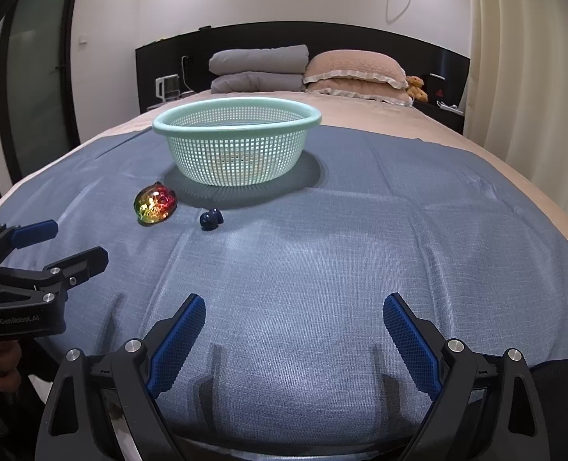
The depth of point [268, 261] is 0.167 meters.
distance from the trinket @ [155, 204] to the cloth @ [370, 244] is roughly 0.190 meters
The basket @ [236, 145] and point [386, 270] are 0.155 meters apart.
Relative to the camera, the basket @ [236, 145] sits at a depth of 0.192 meters.
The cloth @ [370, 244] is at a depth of 0.178 meters.
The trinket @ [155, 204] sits 0.198 meters from the camera.
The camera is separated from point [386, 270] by 0.157 meters.
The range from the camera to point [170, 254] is 0.171 meters.
